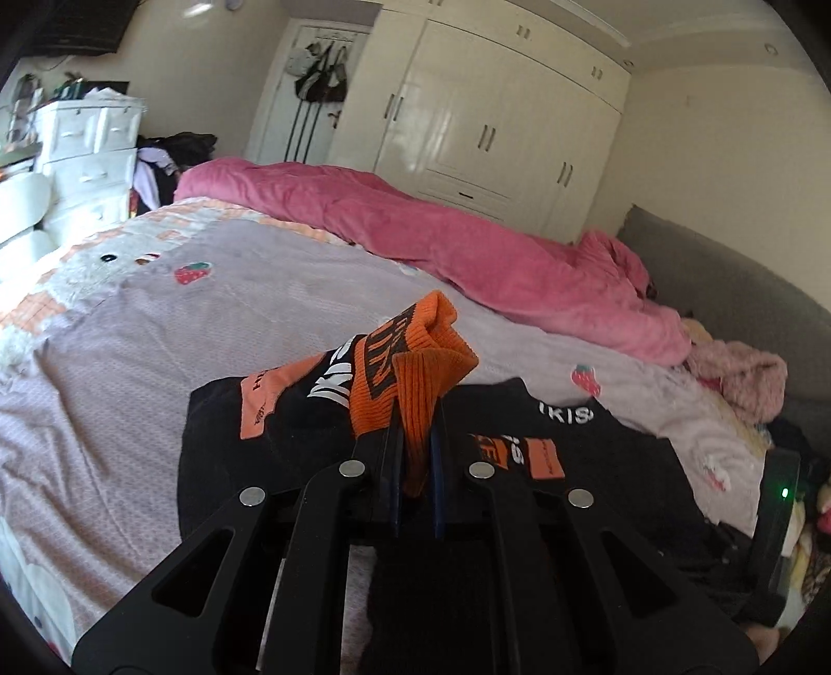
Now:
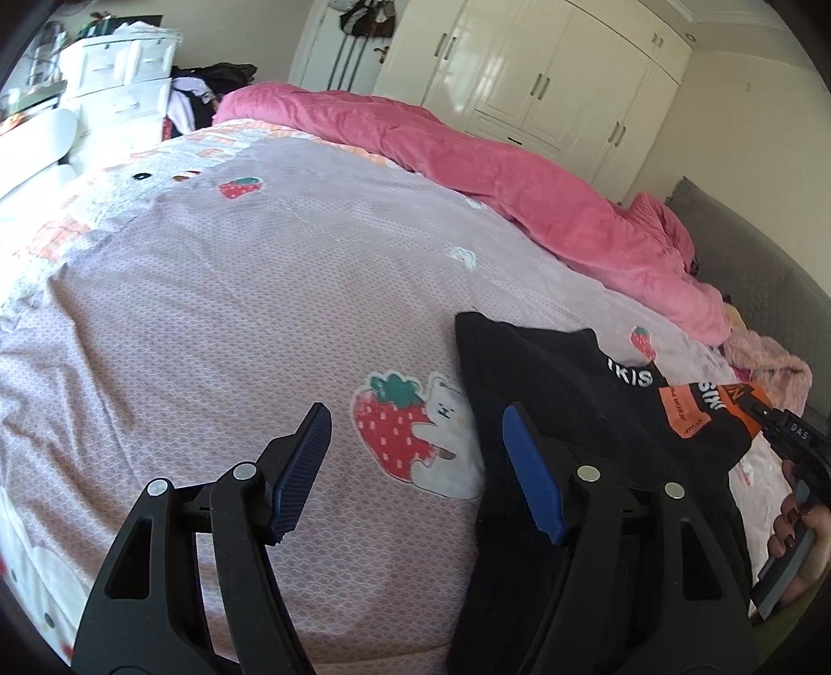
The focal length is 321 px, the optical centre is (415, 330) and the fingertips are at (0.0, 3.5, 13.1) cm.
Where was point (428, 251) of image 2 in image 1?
[356, 324]
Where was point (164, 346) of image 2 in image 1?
[131, 415]
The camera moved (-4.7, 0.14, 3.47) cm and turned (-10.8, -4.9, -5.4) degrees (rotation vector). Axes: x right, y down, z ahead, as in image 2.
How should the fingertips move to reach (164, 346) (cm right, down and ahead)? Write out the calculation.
Same point in image 1: (131, 415)
Lens distortion: too large to triangulate
Depth by eye ≈ 15.1 cm
Right of the camera ≈ -15.3 cm
Down from the camera ≈ 0.9 cm
Offset = (right, down, depth) − fingertips = (-15.3, 0.9, 15.1) − (0.0, 3.5, 13.1) = (-15.3, -2.6, 2.0) cm
Between the fingers? no
